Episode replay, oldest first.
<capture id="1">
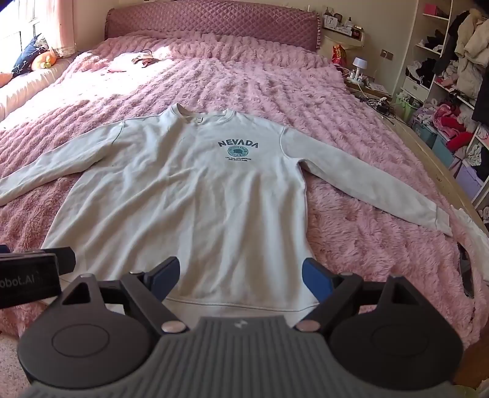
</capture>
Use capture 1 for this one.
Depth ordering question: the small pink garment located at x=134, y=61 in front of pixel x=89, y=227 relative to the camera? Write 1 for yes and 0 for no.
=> 0
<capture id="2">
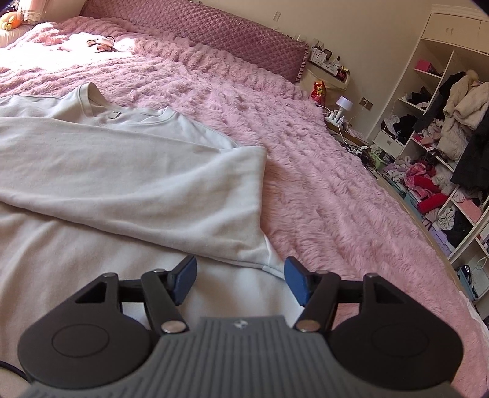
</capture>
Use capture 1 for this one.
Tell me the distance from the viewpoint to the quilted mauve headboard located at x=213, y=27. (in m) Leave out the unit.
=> 1.546
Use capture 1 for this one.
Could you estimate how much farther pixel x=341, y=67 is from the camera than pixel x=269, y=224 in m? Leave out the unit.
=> 1.155
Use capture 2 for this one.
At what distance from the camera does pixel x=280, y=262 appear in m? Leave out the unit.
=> 0.193
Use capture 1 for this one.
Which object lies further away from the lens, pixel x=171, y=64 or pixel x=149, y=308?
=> pixel x=171, y=64
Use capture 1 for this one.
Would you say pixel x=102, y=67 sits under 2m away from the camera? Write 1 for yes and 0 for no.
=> 1
